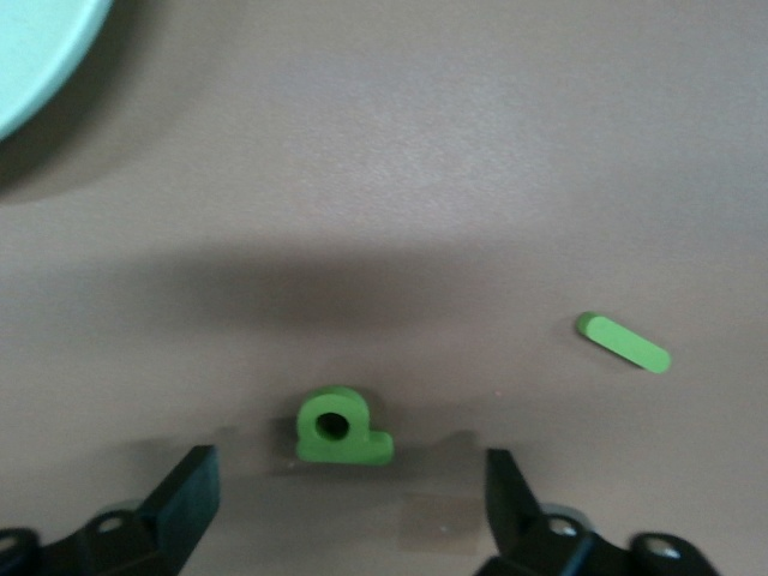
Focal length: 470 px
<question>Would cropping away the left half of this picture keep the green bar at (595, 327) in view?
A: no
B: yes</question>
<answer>B</answer>
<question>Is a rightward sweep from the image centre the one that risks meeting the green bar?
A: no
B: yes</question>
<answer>B</answer>
